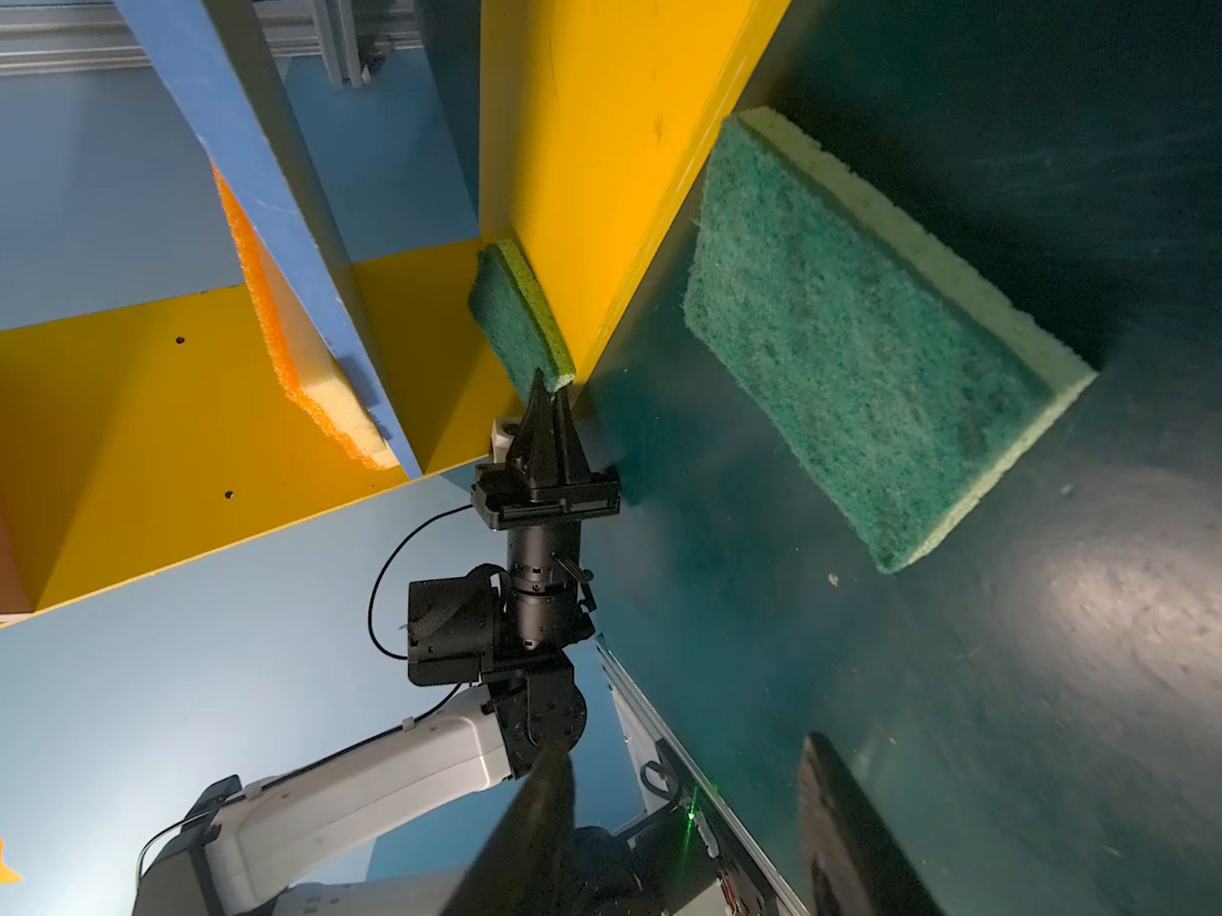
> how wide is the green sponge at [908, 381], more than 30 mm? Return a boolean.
true
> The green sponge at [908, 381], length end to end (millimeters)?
113 mm
